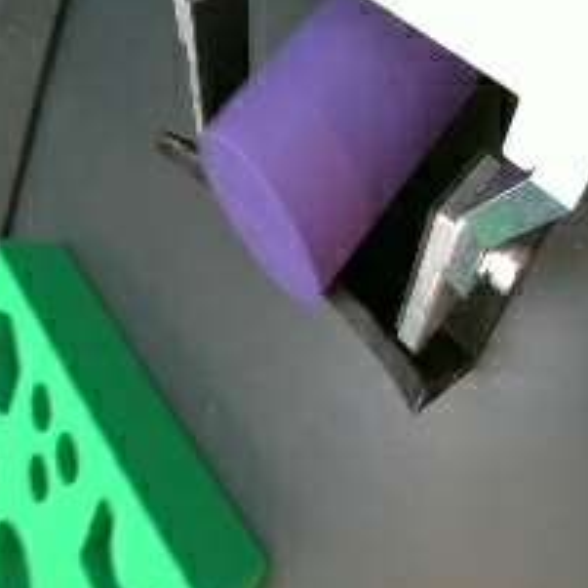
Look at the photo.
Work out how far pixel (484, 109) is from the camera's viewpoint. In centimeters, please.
17.9 cm
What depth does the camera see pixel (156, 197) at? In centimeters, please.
28.1 cm
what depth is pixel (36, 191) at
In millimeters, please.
348 mm
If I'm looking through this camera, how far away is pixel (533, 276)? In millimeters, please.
175 mm
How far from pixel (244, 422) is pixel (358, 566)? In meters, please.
0.079 m
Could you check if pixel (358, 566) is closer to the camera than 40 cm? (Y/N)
Y
